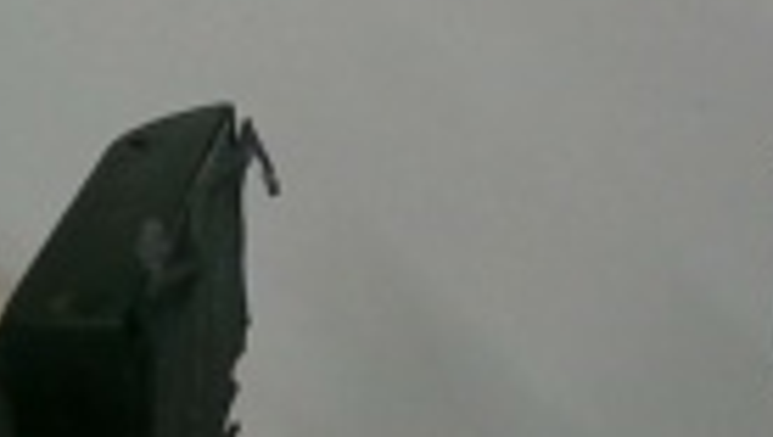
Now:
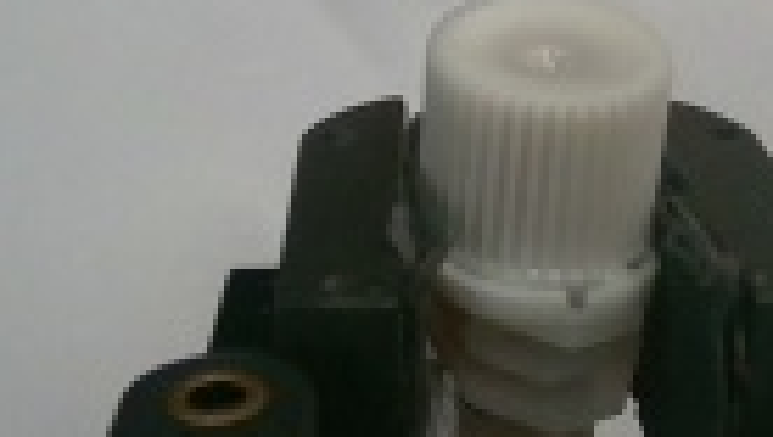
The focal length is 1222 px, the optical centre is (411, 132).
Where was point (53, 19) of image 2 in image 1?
out of view
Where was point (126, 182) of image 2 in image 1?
out of view
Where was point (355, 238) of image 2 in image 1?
on the gripper
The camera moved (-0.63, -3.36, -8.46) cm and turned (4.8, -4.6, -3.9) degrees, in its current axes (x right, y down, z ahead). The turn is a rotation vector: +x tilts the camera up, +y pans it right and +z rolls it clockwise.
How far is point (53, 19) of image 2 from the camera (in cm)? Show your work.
Same point in image 1: out of view, so can't triangulate
Depth: about 32.7 cm
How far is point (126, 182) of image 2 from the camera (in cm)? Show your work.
Same point in image 1: out of view, so can't triangulate
Depth: about 29.9 cm
